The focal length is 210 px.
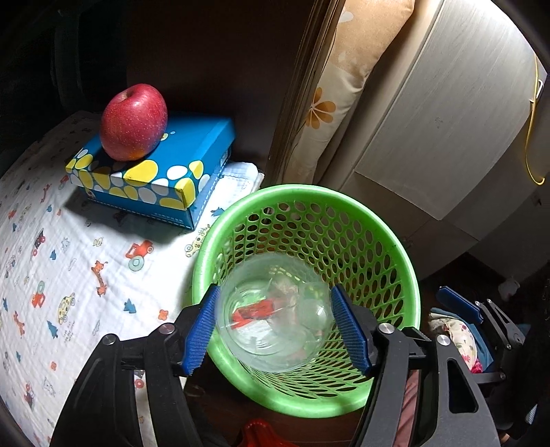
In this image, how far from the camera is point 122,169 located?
189 mm

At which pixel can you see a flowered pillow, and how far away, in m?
(326, 113), 0.507 m

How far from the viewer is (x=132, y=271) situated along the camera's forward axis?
8.44 inches

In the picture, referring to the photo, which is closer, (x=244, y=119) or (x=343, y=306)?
(x=343, y=306)

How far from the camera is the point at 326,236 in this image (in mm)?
331

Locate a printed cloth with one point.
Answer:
[68,258]

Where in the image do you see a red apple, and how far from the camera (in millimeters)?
(133, 122), 156 millimeters

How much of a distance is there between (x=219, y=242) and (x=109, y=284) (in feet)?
0.52

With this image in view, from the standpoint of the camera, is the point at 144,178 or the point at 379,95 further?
the point at 379,95

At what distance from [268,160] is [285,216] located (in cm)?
10.8

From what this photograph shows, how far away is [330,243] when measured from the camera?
33.7cm

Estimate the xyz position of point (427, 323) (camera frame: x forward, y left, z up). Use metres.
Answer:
(0.598, -0.581, -0.340)

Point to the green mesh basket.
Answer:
[310, 193]

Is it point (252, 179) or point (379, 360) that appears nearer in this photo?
point (379, 360)

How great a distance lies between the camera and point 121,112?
5.70 inches

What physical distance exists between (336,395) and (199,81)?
427mm

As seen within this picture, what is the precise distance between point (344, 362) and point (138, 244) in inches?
12.99

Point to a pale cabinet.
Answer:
(447, 120)

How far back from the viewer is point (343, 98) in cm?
45.8

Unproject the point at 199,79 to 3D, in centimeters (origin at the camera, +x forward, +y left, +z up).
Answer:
(23.2, 10.8, 22.3)

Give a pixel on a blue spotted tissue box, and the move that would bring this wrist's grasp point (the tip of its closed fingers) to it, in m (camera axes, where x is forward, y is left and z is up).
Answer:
(155, 172), offset (0.062, 0.126, 0.100)

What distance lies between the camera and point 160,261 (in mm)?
229

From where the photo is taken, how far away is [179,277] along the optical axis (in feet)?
0.73
